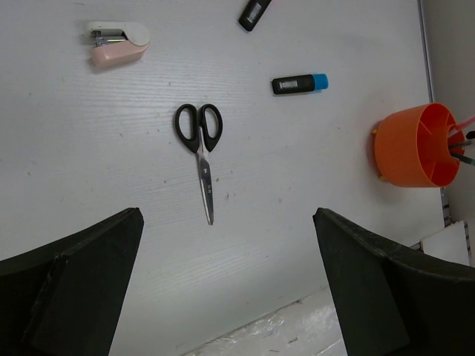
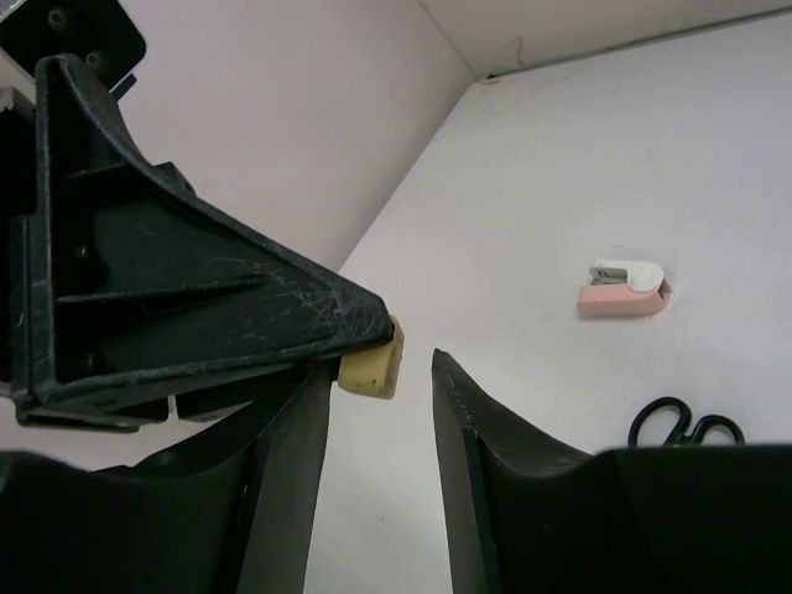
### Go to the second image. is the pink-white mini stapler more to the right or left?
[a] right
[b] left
a

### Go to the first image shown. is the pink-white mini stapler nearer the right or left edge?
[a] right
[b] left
b

